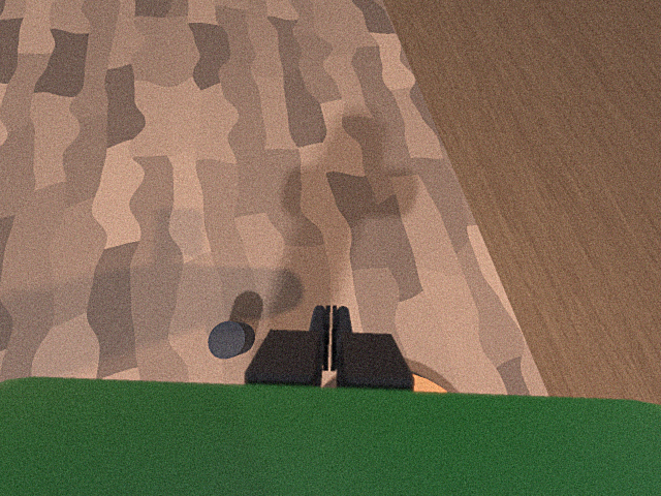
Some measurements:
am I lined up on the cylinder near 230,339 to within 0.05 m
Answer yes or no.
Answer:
No.
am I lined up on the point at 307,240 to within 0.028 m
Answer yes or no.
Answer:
No.
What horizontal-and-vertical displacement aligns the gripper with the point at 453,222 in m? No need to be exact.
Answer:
right by 0.17, then up by 0.05
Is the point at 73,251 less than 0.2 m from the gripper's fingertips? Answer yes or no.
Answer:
No.
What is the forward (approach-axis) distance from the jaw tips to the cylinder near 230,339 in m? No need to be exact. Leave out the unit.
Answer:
0.10
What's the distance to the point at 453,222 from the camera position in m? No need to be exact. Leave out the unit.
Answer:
0.34
